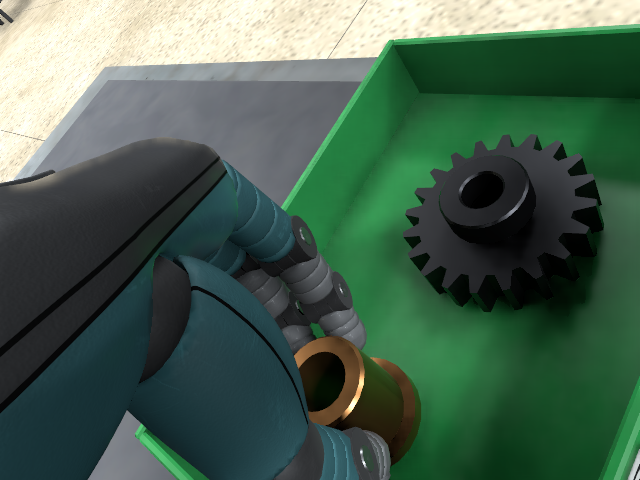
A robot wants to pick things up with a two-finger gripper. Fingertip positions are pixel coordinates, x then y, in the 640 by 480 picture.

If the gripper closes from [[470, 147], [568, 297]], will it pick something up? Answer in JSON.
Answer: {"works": true}

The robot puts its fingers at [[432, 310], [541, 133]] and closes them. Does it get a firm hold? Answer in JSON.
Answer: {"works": true}

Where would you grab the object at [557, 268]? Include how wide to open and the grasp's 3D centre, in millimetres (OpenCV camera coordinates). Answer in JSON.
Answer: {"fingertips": [[400, 271], [610, 161]], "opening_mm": 90, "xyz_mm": [72, -8, 214]}

